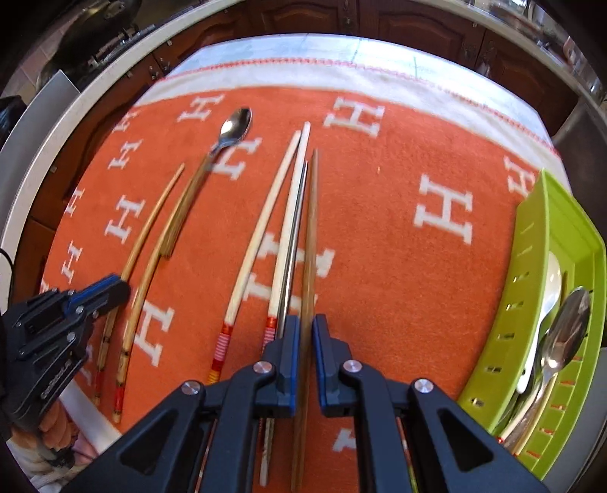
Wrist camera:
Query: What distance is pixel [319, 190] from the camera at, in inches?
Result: 5.9
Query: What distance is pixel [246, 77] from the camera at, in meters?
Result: 0.210
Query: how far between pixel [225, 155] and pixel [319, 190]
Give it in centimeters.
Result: 8.8
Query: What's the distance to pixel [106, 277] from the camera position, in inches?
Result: 5.3
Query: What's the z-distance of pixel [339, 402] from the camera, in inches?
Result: 2.6
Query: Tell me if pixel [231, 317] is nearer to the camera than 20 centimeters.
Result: yes
